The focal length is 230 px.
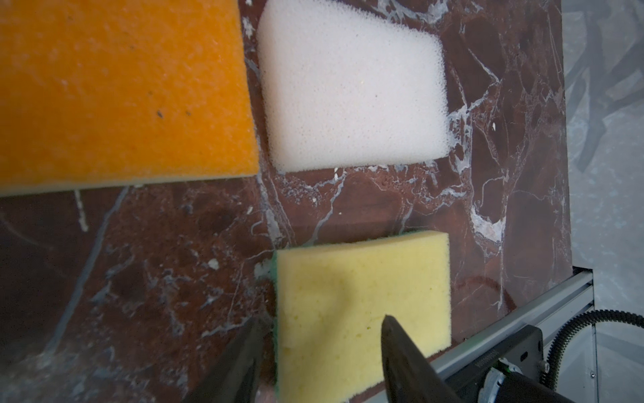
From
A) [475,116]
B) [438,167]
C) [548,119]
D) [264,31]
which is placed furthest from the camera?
[548,119]

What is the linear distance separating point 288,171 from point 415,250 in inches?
3.43

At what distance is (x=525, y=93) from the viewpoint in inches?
10.15

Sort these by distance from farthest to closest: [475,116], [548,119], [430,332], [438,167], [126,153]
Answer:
[548,119] → [475,116] → [438,167] → [430,332] → [126,153]

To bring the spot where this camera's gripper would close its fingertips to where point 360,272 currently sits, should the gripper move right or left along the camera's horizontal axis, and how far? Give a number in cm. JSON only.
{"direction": "right", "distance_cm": 2.0}

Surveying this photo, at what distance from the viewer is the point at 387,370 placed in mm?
88

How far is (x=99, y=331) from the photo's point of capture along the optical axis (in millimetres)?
84

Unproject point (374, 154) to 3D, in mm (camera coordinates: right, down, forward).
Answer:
(28, -22, 116)

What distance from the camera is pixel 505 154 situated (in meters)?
0.234

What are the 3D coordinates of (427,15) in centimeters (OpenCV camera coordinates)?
(8.4, -13.6, 17.8)

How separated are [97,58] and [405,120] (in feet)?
0.424

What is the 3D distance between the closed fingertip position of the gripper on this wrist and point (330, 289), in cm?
1.7

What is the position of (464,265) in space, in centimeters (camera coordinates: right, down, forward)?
(12.4, 5.2, 19.5)

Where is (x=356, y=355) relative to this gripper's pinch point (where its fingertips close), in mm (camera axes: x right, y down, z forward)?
(18, 23, 19)

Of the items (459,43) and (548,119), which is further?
(548,119)

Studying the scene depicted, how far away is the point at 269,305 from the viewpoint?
0.115m

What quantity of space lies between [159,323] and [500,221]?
0.923 ft

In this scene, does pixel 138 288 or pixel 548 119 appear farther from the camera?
pixel 548 119

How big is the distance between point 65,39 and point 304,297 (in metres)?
0.115

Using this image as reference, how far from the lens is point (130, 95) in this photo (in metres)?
0.074

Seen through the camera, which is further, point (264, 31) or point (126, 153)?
point (264, 31)

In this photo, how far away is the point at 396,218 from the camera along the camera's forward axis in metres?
0.158

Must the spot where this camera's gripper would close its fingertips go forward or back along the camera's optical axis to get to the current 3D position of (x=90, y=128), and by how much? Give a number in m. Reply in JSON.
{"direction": "back", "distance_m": 0.026}

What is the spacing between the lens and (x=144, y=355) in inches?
3.56

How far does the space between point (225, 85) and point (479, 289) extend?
247 millimetres

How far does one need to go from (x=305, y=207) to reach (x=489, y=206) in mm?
194

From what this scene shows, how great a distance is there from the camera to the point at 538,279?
26.5 centimetres
